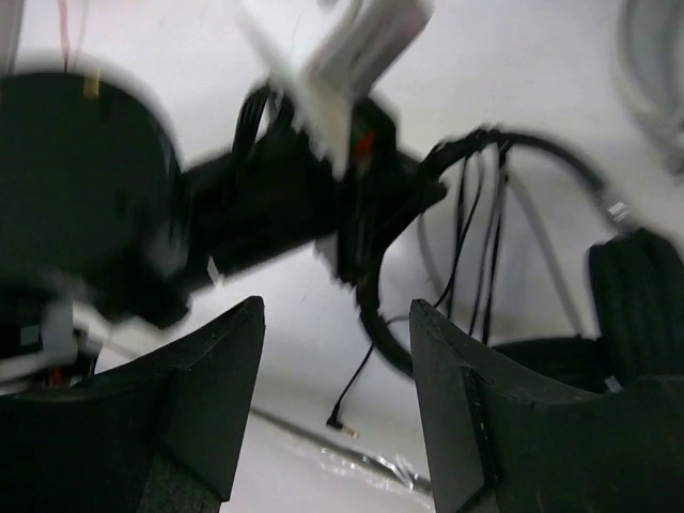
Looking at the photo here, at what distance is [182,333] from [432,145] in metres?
0.31

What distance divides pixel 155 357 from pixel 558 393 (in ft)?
0.26

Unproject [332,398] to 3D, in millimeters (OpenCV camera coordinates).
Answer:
(-16, 122, 353)

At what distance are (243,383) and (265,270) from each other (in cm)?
27.5

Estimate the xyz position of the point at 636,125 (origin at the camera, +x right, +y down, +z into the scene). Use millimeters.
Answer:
(181, -81, 263)

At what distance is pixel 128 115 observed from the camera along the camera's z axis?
105 millimetres

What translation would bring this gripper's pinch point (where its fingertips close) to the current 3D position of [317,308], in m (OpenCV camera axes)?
(-0.023, 0.028, 0.214)

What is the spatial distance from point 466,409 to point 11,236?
10.4 centimetres

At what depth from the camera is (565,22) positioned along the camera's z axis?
284 millimetres

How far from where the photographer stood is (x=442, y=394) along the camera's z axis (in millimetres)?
95

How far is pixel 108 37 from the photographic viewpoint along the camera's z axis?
51.2cm

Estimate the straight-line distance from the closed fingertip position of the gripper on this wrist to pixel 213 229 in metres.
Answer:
0.06

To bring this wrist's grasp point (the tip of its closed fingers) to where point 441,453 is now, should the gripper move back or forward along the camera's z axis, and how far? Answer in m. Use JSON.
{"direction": "back", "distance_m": 0.052}

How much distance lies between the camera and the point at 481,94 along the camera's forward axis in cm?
30.8

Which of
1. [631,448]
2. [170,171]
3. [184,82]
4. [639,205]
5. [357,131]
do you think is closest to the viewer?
[631,448]

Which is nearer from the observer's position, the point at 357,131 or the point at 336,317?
the point at 357,131

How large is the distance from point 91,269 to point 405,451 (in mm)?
290

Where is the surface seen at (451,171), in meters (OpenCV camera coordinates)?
(0.075, -0.062, 0.316)

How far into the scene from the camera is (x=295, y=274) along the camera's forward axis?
375 millimetres

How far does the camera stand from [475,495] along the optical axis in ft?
0.24

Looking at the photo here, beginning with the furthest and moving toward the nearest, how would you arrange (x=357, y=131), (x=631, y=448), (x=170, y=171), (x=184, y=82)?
(x=184, y=82)
(x=357, y=131)
(x=170, y=171)
(x=631, y=448)

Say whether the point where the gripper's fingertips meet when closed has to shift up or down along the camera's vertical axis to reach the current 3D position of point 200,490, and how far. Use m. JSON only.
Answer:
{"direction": "down", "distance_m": 0.031}

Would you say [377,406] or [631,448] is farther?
[377,406]

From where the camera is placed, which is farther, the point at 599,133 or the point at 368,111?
the point at 599,133

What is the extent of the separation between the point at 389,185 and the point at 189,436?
0.16m

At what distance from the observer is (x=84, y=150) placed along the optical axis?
3.96 inches

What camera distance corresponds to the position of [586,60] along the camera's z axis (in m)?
0.28
